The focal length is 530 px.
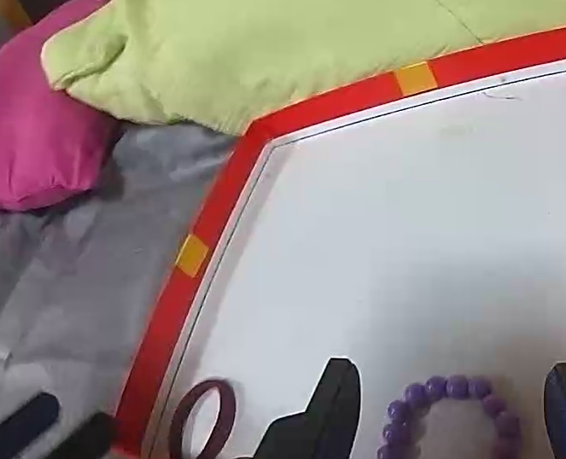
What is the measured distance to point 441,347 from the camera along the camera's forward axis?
207mm

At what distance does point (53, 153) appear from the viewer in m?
0.552

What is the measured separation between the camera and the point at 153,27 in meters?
0.419

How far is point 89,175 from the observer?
1.797ft

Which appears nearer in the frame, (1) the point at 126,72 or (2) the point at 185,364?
(2) the point at 185,364

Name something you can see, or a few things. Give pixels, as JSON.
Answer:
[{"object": "purple bead bracelet", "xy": [452, 441]}]

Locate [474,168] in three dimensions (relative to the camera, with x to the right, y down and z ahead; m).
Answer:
(0.101, -0.033, 0.266)

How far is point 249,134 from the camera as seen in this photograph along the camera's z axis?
1.333 ft

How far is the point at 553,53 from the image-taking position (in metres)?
0.273

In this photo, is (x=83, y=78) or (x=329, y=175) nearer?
(x=329, y=175)

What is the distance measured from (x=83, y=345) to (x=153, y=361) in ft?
0.417

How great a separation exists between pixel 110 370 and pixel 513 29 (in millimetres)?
351

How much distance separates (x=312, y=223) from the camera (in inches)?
12.64

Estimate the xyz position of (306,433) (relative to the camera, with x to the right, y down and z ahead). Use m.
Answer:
(0.003, 0.038, 0.095)

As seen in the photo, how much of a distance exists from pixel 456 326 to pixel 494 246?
0.043 metres

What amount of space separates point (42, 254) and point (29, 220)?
5.9cm

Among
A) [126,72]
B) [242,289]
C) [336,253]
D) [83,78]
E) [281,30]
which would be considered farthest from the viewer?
[83,78]

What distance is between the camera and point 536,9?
26.8cm
